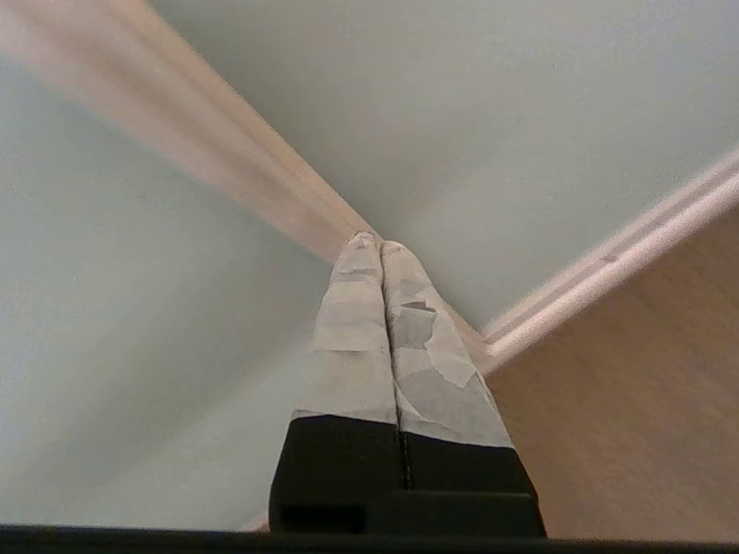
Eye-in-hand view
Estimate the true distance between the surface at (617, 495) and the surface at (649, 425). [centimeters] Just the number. 12.0
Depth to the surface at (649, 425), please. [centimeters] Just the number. 80.3
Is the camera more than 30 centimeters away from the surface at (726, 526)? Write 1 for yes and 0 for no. 1
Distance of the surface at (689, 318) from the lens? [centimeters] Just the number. 83.2
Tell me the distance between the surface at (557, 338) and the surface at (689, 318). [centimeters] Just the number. 20.2
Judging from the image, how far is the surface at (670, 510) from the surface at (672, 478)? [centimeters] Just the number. 4.6
